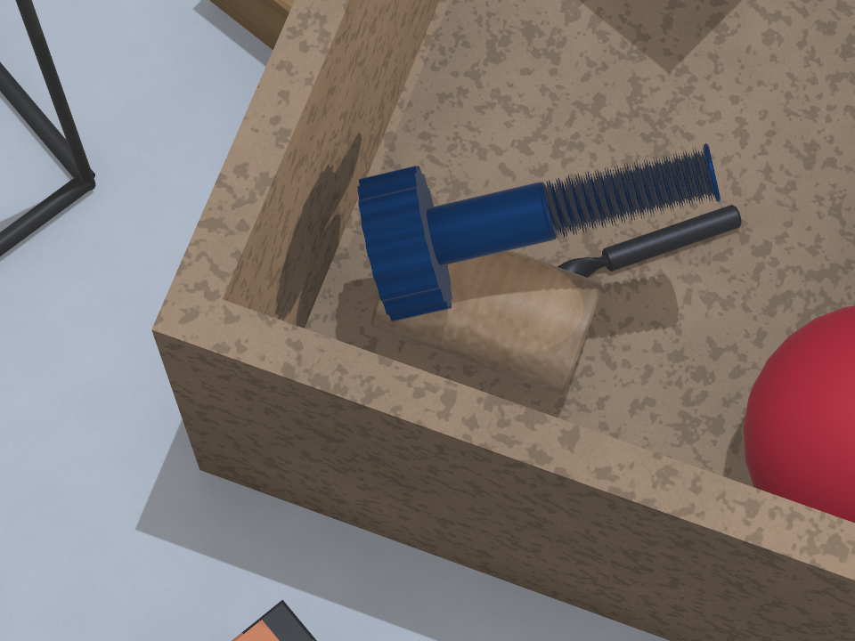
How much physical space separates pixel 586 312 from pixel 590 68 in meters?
0.096

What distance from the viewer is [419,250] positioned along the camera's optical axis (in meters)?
0.598

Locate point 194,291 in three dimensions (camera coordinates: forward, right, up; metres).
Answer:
(0.551, -0.054, 0.007)

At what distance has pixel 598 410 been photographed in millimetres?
663

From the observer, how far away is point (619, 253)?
672mm

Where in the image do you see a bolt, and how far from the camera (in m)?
(500, 221), 0.605 m

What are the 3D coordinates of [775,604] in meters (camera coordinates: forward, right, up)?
(0.571, 0.084, -0.068)

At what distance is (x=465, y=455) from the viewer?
1.802ft

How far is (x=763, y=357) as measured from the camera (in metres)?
0.668

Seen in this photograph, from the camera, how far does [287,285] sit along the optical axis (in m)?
0.623

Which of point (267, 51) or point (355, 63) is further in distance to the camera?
point (267, 51)

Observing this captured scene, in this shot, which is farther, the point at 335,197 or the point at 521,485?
the point at 335,197

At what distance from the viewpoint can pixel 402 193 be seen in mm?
601

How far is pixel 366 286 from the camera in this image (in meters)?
0.676

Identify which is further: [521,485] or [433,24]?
[433,24]

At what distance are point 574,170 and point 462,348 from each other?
3.01 inches

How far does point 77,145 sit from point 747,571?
0.752 feet

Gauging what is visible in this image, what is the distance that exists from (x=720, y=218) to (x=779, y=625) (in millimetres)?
137
